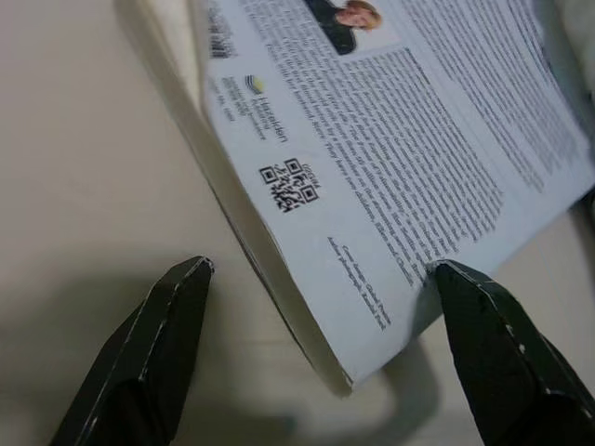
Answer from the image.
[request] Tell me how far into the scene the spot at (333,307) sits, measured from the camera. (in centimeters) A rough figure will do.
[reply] 10 centimeters
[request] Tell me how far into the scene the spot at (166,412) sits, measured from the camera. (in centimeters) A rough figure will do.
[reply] 7 centimeters
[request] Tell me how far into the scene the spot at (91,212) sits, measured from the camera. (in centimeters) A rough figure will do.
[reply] 10 centimeters
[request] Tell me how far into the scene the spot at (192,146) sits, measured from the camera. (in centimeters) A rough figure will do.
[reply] 11 centimeters
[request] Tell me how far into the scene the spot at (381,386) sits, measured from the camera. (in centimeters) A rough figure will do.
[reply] 11 centimeters
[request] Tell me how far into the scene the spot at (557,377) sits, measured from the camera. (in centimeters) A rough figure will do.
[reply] 7 centimeters
